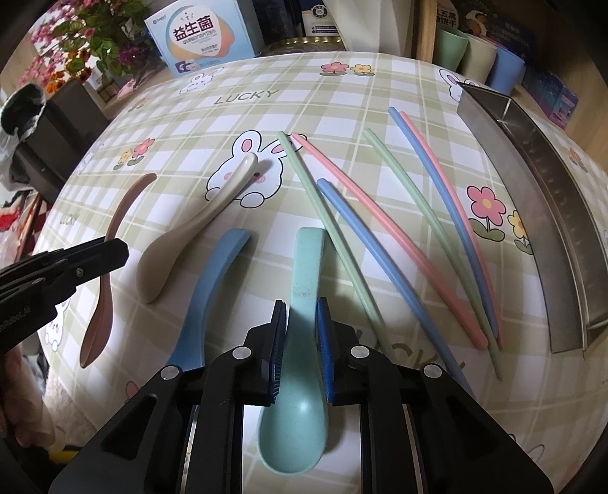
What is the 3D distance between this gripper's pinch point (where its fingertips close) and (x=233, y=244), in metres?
0.062

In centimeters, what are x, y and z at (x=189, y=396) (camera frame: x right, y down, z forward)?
(-3.8, 4.9, 6.3)

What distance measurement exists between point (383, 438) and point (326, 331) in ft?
0.173

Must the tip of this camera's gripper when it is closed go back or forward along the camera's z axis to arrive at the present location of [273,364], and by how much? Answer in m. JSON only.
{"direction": "back", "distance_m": 0.054}

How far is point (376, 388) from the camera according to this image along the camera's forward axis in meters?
0.061

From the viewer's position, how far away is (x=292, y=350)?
0.110 m

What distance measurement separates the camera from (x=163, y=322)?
147 mm

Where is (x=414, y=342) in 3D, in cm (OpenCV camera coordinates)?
(6.6, 5.2, 11.8)

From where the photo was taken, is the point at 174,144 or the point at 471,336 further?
the point at 174,144

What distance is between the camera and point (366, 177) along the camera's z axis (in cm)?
17.1

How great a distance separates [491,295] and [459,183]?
0.314 feet

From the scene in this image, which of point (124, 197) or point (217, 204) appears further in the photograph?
point (217, 204)

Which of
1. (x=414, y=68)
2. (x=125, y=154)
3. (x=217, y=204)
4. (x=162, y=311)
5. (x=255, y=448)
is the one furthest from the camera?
(x=125, y=154)

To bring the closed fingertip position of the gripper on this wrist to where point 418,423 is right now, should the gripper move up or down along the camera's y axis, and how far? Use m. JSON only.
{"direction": "down", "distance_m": 0.018}

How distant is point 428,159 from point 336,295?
0.455 feet

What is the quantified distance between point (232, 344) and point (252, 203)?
0.342ft

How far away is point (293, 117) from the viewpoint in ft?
0.714

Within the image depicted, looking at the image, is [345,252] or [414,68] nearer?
[345,252]

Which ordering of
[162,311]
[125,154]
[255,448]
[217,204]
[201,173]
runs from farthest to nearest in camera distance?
[125,154]
[201,173]
[217,204]
[162,311]
[255,448]

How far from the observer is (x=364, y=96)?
22.3cm

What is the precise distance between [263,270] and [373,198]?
0.305 feet

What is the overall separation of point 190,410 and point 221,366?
0.070ft

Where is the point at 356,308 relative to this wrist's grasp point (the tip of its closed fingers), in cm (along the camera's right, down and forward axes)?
(3.2, -0.3, 0.3)

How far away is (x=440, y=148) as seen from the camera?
175 millimetres

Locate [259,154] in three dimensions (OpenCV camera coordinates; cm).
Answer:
(-3.7, -9.0, 20.0)

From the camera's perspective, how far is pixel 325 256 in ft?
0.488

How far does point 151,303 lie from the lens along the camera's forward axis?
0.154 meters
